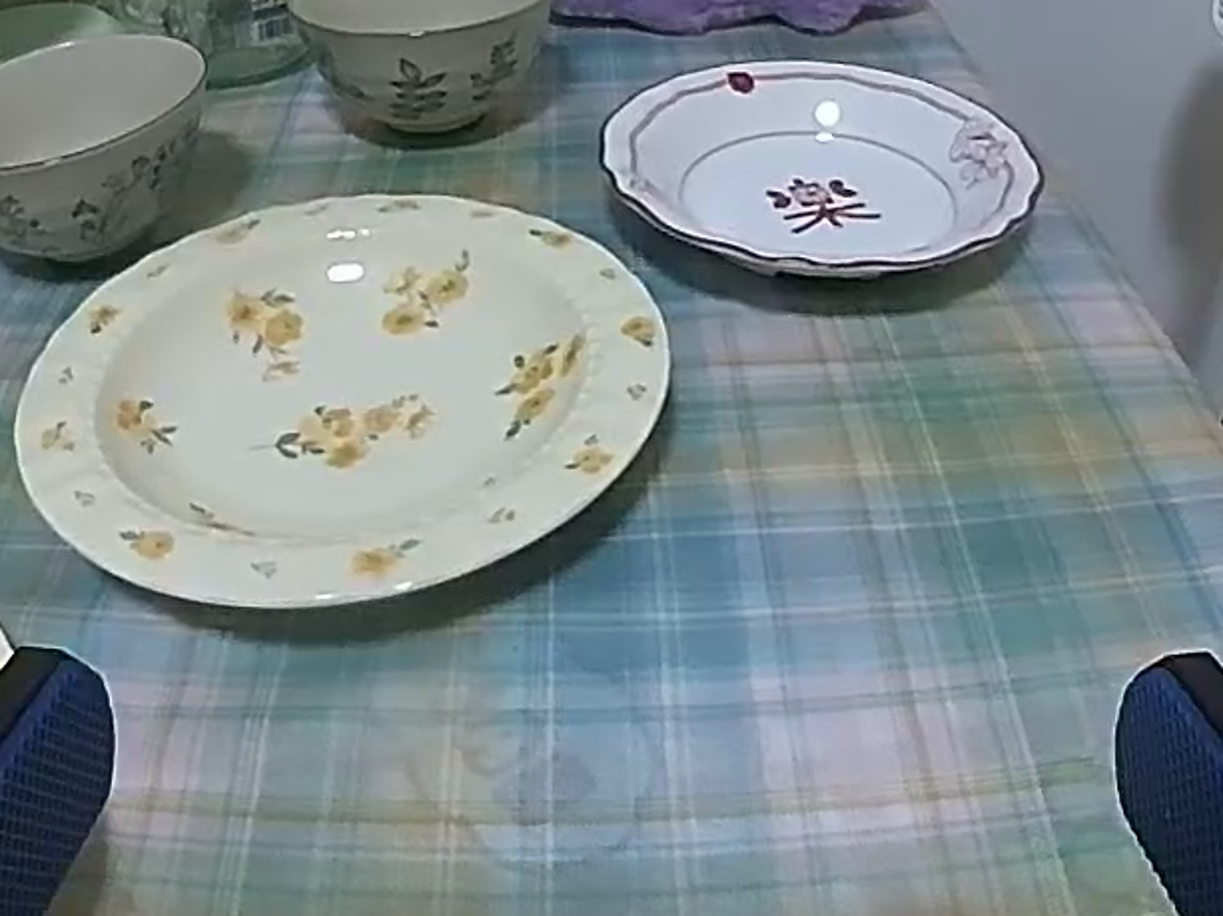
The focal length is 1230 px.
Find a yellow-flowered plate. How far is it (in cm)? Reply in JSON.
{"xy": [338, 400], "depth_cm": 40.8}
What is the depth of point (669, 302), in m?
0.461
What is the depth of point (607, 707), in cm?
30.9
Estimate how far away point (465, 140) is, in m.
0.575
